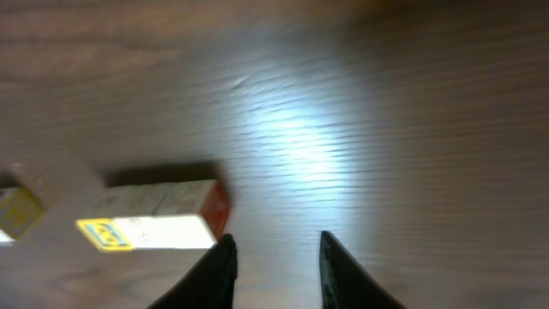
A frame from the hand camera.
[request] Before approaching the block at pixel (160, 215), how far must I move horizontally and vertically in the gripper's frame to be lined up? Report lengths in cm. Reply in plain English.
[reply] To center the block at pixel (160, 215) on the tool axis, the gripper moves 6.4 cm to the left and 2.7 cm down.
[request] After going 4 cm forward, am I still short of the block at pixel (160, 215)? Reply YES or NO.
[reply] YES.
